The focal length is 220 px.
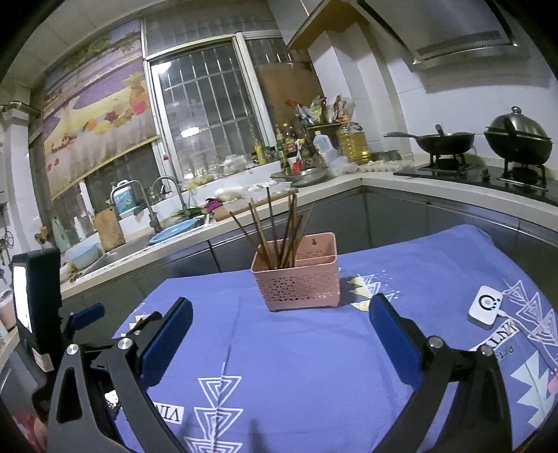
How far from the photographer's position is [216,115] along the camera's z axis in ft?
4.491

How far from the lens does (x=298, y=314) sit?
1.352ft

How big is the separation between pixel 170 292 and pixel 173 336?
63.9 centimetres

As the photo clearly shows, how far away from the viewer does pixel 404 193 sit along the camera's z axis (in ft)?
2.427

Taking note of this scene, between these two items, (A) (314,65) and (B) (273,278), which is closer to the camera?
(B) (273,278)

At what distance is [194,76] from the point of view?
1.204m

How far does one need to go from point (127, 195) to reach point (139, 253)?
59.4 cm

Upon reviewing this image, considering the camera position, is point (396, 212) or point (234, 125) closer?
point (396, 212)

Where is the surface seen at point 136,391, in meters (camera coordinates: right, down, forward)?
(-0.045, 0.048, 0.042)

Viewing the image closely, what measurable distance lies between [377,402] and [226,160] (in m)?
1.382

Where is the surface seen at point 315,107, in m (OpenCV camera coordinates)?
(0.220, -0.837, 1.181)

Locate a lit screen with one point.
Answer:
(22, 296)

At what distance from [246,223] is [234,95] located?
117.9 cm

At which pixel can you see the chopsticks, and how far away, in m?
(284, 251), 0.440 m

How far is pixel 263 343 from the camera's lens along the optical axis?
364mm

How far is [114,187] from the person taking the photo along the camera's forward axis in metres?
1.103

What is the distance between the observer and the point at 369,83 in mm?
1038

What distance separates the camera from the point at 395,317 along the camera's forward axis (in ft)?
0.273

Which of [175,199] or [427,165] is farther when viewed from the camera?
[175,199]
